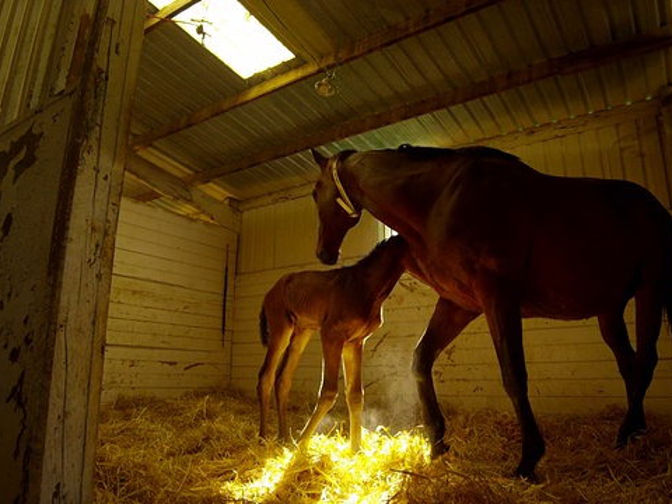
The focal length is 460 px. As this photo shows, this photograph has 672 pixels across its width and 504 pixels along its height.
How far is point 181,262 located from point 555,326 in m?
5.99

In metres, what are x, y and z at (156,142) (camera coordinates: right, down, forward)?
(-2.69, -1.65, 7.00)

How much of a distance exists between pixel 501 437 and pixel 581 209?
1947 mm

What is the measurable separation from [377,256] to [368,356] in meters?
3.35

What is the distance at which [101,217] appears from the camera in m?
1.64

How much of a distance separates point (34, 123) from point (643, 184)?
594 centimetres

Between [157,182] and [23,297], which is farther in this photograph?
[157,182]

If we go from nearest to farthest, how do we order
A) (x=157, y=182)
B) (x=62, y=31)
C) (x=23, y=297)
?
(x=23, y=297) → (x=62, y=31) → (x=157, y=182)

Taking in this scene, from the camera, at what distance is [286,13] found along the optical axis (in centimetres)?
441

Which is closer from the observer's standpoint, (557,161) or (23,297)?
(23,297)

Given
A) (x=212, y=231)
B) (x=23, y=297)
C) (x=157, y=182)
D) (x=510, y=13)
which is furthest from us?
(x=212, y=231)

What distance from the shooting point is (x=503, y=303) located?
7.34 feet

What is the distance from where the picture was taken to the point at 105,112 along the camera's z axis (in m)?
1.70

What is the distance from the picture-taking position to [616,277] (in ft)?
8.43

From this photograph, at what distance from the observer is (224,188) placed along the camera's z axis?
872 cm

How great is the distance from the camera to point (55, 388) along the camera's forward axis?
1.40 metres

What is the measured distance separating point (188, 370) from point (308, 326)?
4.17 meters

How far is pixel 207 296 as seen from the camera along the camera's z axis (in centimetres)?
842

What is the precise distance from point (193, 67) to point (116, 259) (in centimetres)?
338

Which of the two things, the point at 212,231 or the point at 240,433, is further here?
the point at 212,231

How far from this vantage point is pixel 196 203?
813 cm

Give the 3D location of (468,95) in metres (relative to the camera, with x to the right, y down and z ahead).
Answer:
(1.47, -1.73, 5.04)

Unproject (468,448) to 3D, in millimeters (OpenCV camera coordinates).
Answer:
(936, 1388, 3207)
